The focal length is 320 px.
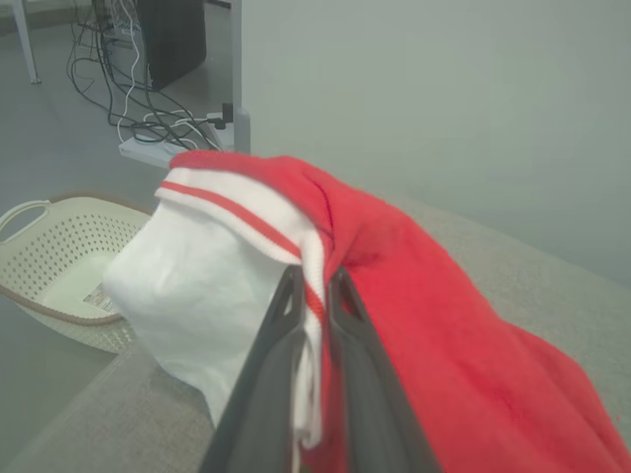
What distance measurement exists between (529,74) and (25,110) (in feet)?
5.003

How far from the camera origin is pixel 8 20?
1.686 m

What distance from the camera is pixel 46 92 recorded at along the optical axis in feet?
4.136

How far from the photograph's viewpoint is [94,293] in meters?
0.635

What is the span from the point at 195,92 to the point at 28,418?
52.87 inches

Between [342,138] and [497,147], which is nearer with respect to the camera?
[497,147]

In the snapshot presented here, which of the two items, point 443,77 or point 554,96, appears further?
point 443,77

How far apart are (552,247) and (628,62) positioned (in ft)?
1.003

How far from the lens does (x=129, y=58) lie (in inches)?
49.63

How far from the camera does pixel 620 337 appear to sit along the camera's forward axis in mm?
243

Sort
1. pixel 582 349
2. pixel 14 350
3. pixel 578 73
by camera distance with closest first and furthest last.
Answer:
pixel 582 349 < pixel 578 73 < pixel 14 350

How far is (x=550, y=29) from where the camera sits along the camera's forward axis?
424 millimetres

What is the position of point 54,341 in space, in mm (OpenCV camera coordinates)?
(-451, 181, 544)

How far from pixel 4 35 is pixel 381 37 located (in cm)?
222.5

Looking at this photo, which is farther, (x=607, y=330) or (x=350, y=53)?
(x=350, y=53)

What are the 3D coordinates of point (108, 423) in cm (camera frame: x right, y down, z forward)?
(-11.3, 10.2, 17.0)

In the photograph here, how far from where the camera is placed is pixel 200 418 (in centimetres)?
16.7

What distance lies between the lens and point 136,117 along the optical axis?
117.4 centimetres

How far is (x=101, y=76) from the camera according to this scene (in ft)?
4.652

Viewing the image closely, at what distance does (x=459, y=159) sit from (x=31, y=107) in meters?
1.454

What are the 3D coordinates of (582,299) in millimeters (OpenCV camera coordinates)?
(236, 55, 273)

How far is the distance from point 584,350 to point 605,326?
0.046m

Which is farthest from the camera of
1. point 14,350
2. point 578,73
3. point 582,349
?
point 14,350
